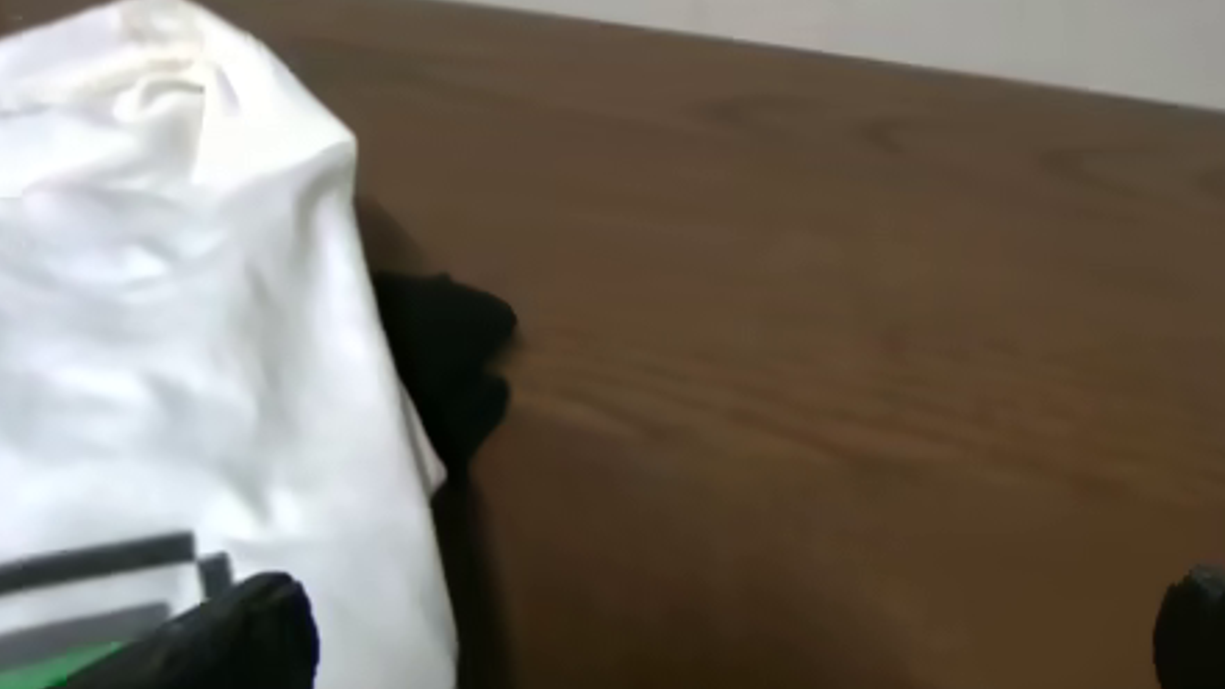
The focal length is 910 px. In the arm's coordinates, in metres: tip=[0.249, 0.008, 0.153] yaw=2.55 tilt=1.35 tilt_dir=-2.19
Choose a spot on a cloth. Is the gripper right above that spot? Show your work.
Cloth: pixel (131, 426)
Where the gripper would land: below the image
Error right in the image ≈ -0.119 m
Error up in the image ≈ 0.077 m
Image right, in the arm's axes = (cos(yaw), sin(yaw)) = (cos(2.55), sin(2.55)) = (-0.830, 0.558)
Image up, in the arm's axes = (-sin(yaw), cos(yaw)) = (-0.558, -0.830)
Move = error right × image right + error up × image up = -0.119 × (-0.830, 0.558) + 0.077 × (-0.558, -0.830) = (0.056, -0.130) m
Target = tip + move = (0.249, 0.008) + (0.056, -0.130) = (0.305, -0.122) m
Distance to move = √(0.056² + (-0.130)²) = 0.142 m
Lined up (within 0.02 m)? 0.142 ≥ 0.02, so no
